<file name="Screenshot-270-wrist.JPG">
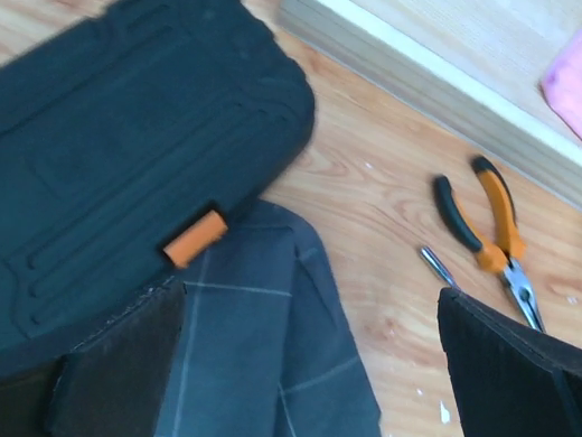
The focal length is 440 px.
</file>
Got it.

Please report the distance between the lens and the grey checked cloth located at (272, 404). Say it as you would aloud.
eleven inches

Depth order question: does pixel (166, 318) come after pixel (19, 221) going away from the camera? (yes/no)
no

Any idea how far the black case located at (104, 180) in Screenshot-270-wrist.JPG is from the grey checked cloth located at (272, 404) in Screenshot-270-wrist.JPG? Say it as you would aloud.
seven inches

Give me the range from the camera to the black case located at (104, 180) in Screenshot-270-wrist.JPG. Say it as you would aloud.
nine inches

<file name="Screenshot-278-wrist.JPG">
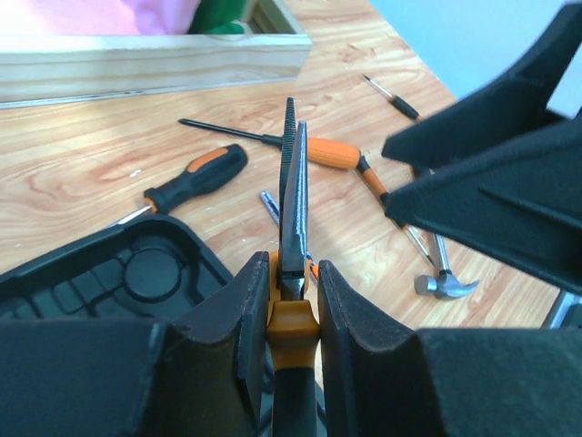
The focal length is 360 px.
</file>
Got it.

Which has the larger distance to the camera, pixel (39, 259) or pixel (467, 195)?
pixel (39, 259)

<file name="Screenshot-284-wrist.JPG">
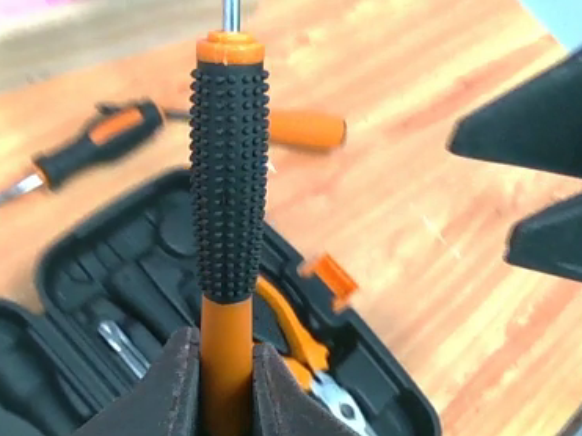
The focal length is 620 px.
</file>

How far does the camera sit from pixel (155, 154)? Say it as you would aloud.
seventeen inches

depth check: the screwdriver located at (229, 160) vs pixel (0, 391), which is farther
pixel (0, 391)

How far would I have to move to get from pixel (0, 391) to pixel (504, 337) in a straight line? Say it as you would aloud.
fourteen inches

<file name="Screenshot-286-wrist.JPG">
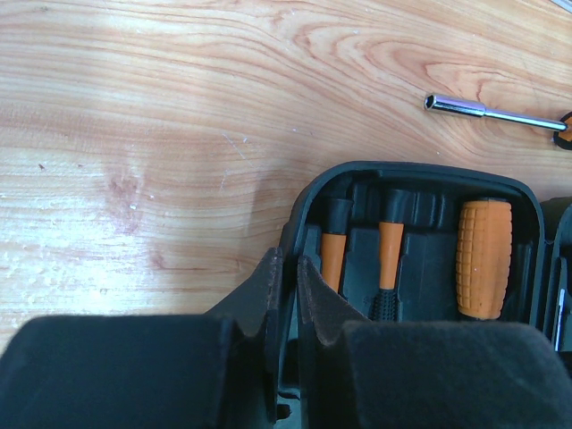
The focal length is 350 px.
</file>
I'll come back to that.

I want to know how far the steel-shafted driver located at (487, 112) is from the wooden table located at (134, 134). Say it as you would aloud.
eight inches

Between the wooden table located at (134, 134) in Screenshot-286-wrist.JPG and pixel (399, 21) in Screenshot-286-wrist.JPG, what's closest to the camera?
the wooden table located at (134, 134) in Screenshot-286-wrist.JPG

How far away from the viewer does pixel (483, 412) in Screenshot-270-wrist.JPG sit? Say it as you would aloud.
four inches

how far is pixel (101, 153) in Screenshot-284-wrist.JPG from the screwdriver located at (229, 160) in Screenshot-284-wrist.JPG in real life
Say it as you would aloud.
thirteen inches

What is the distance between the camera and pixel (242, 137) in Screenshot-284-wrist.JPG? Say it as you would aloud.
four inches

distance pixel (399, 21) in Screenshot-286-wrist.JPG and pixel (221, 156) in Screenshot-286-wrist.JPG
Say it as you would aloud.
five inches

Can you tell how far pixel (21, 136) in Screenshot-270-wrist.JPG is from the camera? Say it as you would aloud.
nine inches

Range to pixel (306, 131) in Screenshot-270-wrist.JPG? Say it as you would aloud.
eleven inches

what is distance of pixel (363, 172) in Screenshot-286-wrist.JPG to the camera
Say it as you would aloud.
six inches

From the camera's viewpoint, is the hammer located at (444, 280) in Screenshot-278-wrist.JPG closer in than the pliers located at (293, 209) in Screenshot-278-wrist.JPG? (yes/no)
no

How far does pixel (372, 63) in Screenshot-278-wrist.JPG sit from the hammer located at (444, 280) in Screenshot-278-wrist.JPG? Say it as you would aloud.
fourteen inches

